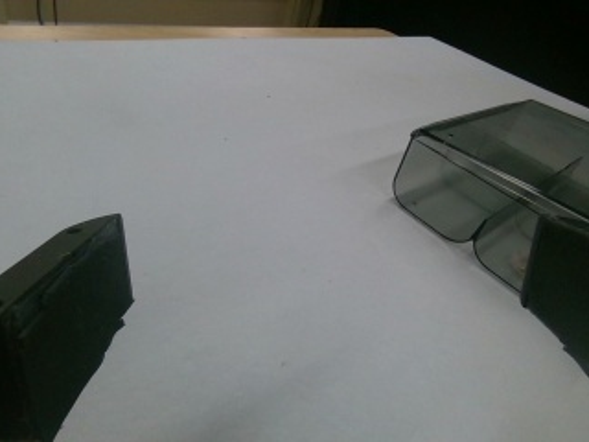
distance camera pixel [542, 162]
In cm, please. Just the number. 34.9
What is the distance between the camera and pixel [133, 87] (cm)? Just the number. 30.8
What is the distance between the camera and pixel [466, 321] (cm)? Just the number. 19.6
